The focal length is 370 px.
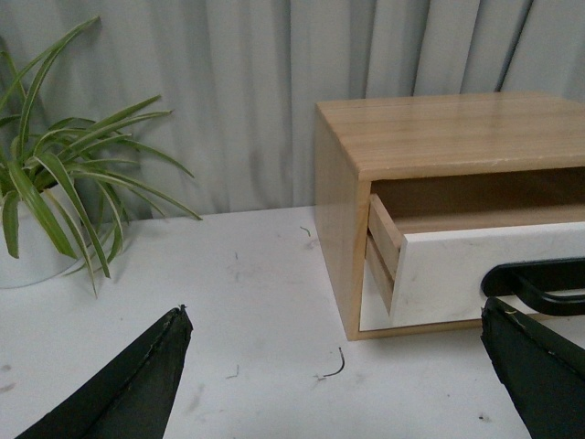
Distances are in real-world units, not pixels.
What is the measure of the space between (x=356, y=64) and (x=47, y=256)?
0.53 metres

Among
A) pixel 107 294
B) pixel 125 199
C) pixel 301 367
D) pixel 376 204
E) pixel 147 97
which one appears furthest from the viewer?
pixel 125 199

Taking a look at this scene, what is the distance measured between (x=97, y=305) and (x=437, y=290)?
0.41m

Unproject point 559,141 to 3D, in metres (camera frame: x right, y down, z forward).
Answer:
(0.256, -0.080, 0.346)

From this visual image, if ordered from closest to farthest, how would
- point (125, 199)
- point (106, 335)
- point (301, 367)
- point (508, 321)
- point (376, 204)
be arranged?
point (508, 321), point (376, 204), point (301, 367), point (106, 335), point (125, 199)

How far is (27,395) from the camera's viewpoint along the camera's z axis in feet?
1.18

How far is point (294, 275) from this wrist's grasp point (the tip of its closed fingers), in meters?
0.41

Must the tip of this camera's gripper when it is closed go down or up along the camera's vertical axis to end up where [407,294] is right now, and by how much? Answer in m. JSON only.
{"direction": "down", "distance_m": 0.028}

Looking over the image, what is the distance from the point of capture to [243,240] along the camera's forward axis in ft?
1.93

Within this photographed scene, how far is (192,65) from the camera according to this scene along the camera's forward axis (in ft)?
1.73

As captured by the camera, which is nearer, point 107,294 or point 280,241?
point 107,294

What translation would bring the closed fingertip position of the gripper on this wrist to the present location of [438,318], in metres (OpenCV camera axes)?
(0.101, 0.050, 0.173)

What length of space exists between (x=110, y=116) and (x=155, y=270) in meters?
0.24

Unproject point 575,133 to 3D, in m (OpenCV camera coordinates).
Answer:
(0.287, -0.093, 0.367)

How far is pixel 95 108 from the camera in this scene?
1.773 feet

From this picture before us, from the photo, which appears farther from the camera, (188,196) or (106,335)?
(188,196)

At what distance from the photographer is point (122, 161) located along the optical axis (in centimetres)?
57.0

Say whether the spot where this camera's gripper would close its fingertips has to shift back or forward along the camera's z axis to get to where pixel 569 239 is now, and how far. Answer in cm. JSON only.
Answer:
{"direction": "forward", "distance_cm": 14.5}

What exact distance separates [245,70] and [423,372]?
0.46 metres

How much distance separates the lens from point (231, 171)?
2.025 feet

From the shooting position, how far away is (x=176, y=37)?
1.663 feet

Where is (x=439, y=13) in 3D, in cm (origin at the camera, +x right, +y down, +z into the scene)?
(20.8, -29.9, 51.1)

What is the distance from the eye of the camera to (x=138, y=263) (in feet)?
1.77

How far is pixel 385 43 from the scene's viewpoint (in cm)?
53.8

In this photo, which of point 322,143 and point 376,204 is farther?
point 322,143

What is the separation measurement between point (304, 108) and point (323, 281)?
0.27 m

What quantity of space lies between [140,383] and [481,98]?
0.57m
